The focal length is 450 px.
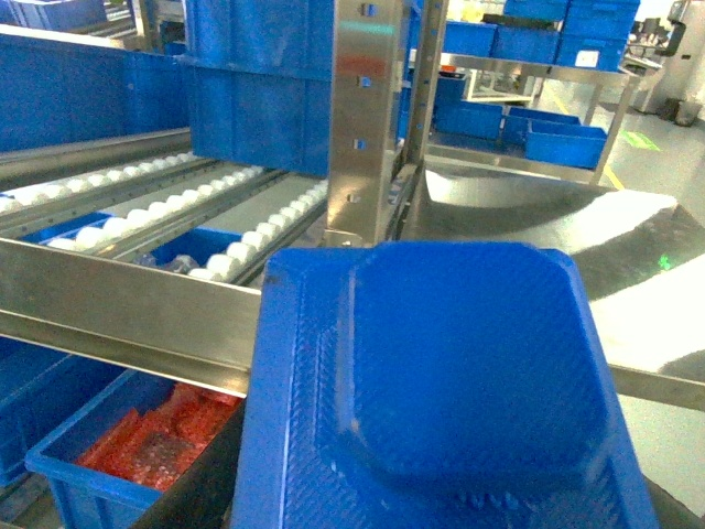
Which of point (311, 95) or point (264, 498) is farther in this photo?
point (311, 95)

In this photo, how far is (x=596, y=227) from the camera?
0.799 meters

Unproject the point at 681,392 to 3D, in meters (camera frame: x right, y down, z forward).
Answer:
(0.334, 0.124, 0.467)

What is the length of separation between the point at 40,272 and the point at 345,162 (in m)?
0.266

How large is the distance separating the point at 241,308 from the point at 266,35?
1.846 feet

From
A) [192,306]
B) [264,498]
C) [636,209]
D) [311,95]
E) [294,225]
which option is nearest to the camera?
[264,498]

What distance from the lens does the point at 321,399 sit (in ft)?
0.227

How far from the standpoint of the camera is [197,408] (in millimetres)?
831

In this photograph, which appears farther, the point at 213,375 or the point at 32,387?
the point at 32,387

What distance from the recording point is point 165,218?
0.540 metres

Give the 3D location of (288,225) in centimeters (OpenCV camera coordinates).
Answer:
(-9.7, -6.5, 57.2)

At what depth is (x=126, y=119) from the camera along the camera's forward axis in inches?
33.52

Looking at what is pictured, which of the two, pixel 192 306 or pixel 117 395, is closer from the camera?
pixel 192 306

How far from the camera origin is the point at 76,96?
0.725 m

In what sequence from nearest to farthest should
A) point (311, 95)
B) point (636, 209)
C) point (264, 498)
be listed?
point (264, 498) → point (311, 95) → point (636, 209)

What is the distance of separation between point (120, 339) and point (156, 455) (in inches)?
17.27

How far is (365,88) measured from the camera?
1.152ft

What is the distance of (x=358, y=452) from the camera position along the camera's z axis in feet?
0.210

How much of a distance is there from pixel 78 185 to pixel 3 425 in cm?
42.3

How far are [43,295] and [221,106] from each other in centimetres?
51.2

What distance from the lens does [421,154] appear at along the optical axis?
100.2cm

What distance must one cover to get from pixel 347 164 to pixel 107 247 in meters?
0.263

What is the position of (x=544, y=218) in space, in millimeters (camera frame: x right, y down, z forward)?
(331, -104, 812)
